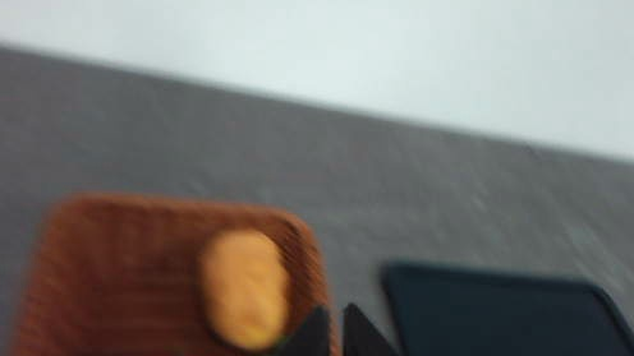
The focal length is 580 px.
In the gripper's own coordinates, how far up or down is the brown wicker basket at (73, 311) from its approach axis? 5.7 in down
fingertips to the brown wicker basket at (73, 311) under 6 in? no
